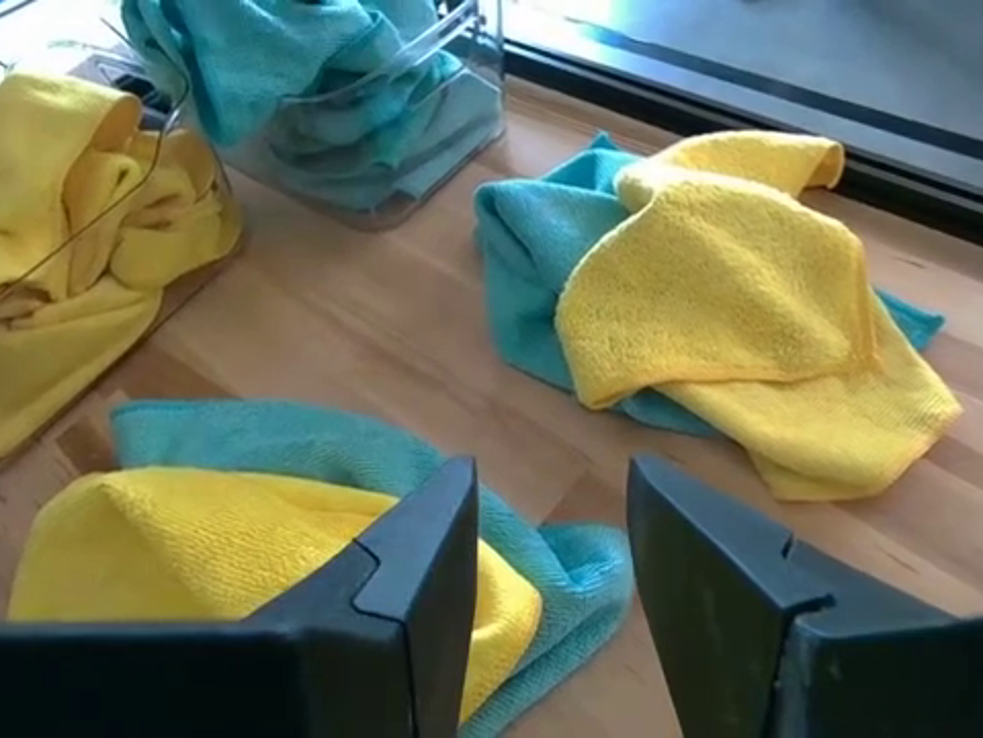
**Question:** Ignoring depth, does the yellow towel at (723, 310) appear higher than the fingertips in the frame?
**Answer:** Yes.

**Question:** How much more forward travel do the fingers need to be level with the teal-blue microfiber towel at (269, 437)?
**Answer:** That'd be 19.3 centimeters.

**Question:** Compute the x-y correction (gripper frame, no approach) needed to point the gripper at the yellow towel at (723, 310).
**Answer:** It's 9.1 centimeters right and 2.5 centimeters down.

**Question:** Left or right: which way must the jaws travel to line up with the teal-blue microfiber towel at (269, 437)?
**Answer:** Easy: left.

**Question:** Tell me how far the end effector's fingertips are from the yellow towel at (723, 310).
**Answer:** My estimate: 21.5 centimeters.

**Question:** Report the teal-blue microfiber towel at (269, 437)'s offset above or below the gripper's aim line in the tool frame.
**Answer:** It's 8.8 centimeters down in the gripper's frame.

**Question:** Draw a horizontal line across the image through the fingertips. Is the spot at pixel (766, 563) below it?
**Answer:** Yes.

